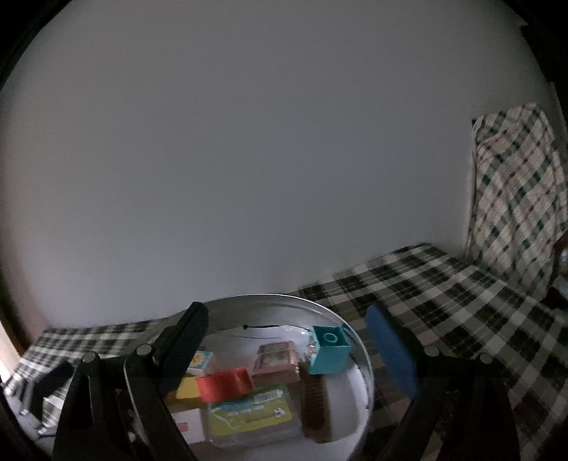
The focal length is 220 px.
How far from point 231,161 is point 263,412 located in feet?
1.075

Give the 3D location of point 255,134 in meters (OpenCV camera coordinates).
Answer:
(-0.048, -0.170, 0.311)

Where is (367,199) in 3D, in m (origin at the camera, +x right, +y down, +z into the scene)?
(0.149, -0.080, 0.375)

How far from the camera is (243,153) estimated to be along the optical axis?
0.316m

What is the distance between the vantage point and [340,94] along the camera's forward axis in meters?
0.307

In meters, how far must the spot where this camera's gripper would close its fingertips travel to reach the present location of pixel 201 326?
0.054

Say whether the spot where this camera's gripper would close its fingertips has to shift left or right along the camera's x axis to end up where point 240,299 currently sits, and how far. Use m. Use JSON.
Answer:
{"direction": "left", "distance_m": 0.060}

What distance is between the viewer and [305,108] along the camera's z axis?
0.308 meters

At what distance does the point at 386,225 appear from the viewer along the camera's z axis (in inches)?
15.66

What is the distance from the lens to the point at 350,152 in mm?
343

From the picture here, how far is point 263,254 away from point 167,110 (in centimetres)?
30.3

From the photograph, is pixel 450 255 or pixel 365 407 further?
pixel 450 255

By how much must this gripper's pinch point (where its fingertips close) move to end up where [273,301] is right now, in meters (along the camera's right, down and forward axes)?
(-0.016, 0.034, 0.133)

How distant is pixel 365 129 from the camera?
0.333 meters

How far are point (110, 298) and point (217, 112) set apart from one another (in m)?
0.425

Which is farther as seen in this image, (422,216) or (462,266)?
(422,216)

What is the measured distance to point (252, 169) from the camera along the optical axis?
1.073 feet

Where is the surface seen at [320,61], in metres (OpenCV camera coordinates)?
(0.059, -0.319, 0.280)

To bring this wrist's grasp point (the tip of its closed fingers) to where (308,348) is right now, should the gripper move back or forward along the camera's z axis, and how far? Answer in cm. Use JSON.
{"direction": "forward", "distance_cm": 6.1}

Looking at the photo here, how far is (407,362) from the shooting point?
6.2 centimetres

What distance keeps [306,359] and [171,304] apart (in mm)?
304

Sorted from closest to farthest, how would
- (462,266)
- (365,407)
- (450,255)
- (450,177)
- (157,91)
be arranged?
(365,407) → (157,91) → (462,266) → (450,255) → (450,177)

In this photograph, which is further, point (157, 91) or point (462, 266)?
point (462, 266)

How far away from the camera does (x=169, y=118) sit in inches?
10.83

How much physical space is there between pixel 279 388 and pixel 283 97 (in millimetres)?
389

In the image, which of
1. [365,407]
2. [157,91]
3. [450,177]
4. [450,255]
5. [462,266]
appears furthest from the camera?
[450,177]

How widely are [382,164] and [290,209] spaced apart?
0.634ft
